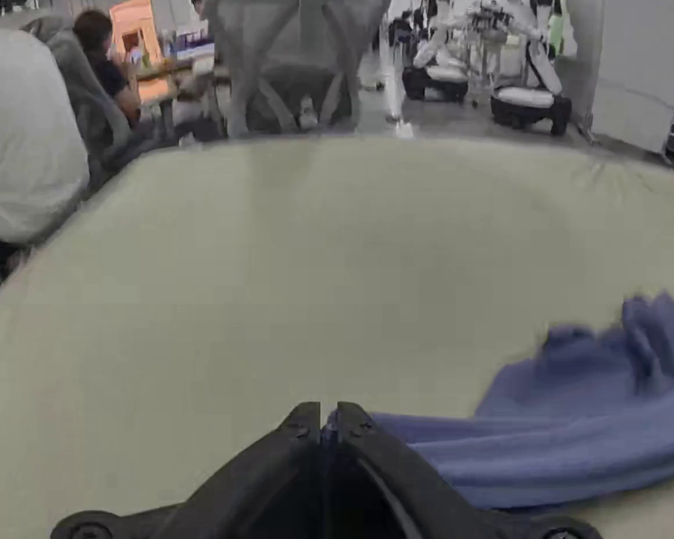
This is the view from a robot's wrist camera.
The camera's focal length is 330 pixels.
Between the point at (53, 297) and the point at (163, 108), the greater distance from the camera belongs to the point at (163, 108).
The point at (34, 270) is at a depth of 52.5 cm.
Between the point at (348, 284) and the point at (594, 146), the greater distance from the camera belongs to the point at (594, 146).
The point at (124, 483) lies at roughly 23.5 cm from the camera.
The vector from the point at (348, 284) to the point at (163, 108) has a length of 129.9 cm.
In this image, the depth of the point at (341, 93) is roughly 97.0 cm.
